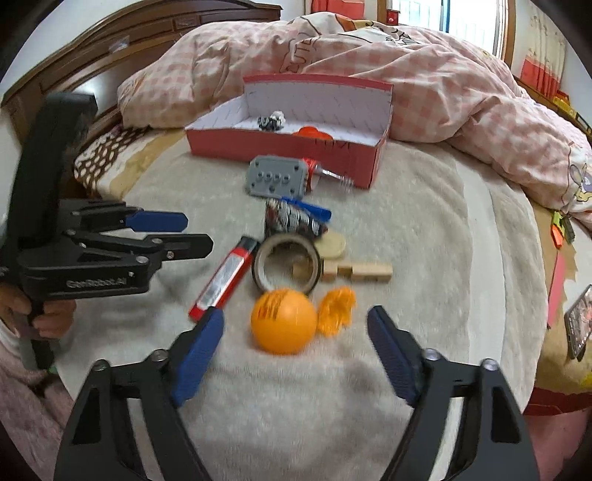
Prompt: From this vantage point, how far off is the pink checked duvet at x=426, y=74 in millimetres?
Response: The pink checked duvet at x=426, y=74 sits about 230 mm away.

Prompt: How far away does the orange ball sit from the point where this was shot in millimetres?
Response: I'd estimate 116 mm.

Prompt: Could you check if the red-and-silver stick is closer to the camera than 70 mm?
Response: no

